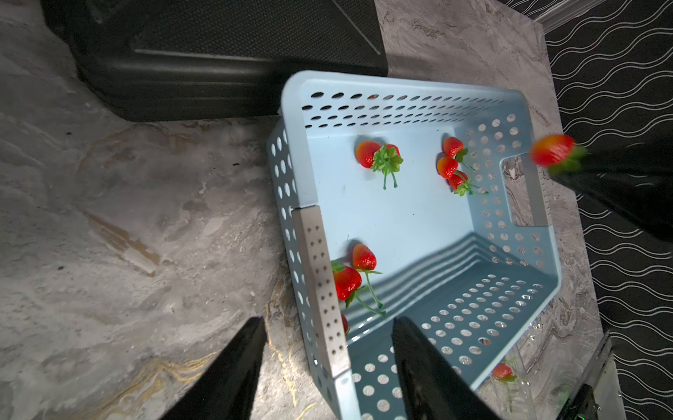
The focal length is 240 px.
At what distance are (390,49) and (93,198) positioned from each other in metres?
0.311

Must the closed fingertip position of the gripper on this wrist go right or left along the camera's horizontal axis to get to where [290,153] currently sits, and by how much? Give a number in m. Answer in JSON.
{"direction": "left", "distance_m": 0.022}

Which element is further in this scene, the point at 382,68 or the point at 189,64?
the point at 382,68

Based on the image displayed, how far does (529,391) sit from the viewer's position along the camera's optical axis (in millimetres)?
367

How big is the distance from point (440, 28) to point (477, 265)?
0.326 meters

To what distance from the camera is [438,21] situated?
0.348m

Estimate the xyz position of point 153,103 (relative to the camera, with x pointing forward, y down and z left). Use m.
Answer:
(0.128, -0.050, 0.098)

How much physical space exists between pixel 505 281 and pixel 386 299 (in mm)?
152

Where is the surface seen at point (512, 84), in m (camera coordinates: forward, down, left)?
(0.459, -0.214, -0.353)

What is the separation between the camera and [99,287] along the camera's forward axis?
0.445 ft

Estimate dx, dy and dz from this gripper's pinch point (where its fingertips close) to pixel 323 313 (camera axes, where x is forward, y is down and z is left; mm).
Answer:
(30, 6, 5)

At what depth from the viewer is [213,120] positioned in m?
0.175

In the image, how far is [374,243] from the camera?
0.240 metres

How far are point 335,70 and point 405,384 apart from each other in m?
0.166

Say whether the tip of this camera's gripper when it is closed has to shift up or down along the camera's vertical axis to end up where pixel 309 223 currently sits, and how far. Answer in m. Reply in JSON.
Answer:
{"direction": "up", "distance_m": 0.040}

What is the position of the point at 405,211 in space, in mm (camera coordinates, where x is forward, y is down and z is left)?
(267, 11, -82)

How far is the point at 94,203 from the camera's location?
138mm

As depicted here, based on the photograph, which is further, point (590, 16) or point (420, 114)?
point (590, 16)

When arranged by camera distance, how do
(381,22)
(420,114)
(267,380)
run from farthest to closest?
1. (381,22)
2. (420,114)
3. (267,380)

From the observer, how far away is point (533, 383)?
1.236ft

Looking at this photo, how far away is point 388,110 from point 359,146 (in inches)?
1.89

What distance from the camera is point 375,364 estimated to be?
0.193 m

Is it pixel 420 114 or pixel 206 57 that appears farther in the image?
pixel 420 114

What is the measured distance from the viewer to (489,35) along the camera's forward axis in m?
0.432

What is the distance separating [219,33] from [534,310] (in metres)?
0.329

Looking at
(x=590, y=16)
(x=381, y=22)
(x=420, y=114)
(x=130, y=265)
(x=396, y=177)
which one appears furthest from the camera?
(x=590, y=16)

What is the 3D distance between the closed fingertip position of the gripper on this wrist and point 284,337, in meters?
0.112
